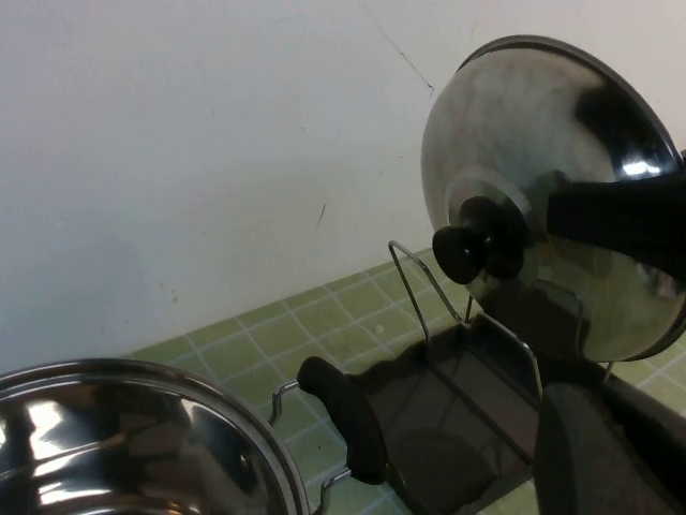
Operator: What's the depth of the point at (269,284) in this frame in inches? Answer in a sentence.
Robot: The point at (269,284) sits 25 inches from the camera.
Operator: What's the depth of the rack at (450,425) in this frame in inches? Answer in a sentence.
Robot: The rack at (450,425) sits 22 inches from the camera.
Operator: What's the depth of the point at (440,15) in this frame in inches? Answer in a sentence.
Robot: The point at (440,15) sits 23 inches from the camera.
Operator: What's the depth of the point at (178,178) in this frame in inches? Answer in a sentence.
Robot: The point at (178,178) sits 20 inches from the camera.
